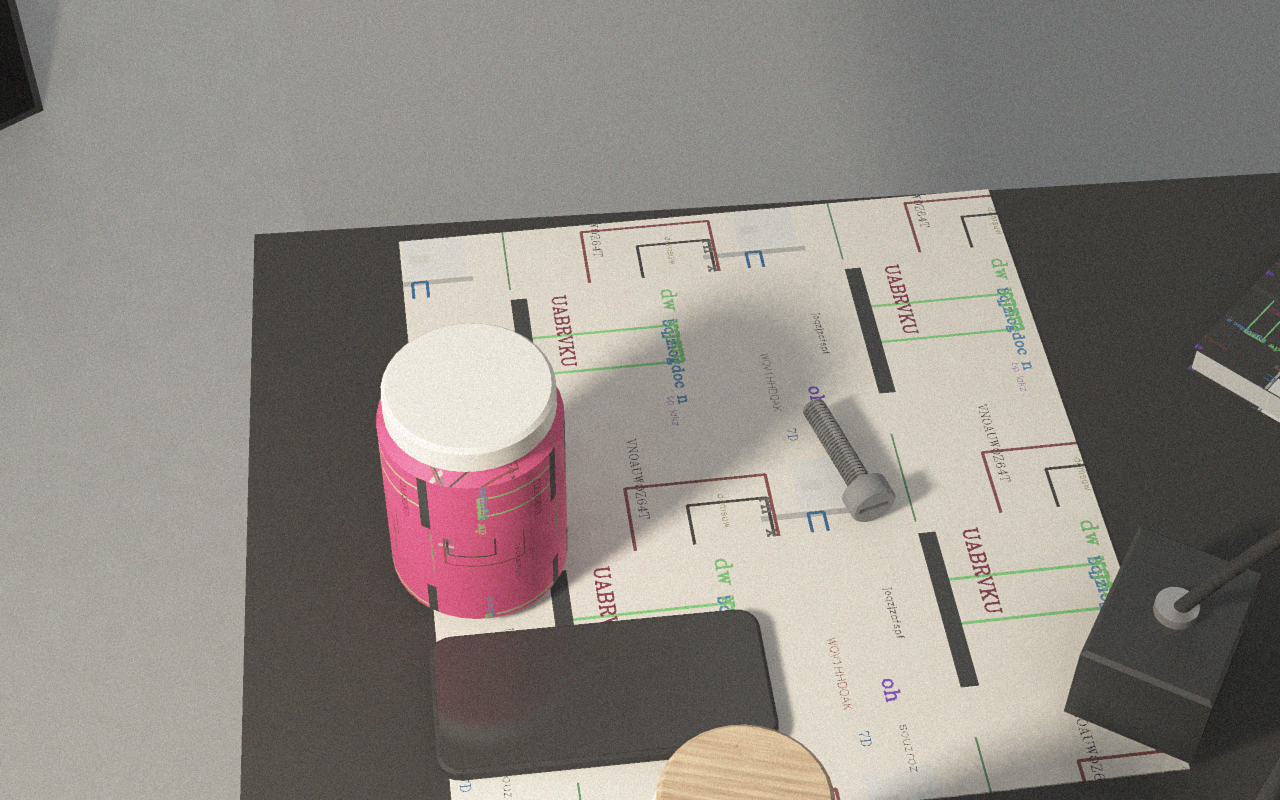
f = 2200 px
Q1. Who's closer to the camera, the phone at (594,692) or point (1017,88)?
A1. phone at (594,692)

Q2. So how far is the phone at (594,692) from point (1017,88), in inches? Number only.
A2. 32

Q3. Under 17 inches from the camera, the bolt at (861,485)?
A3. no

Q4. What's the camera depth reading for the jar at (474,470), in inches? Number only.
A4. 36

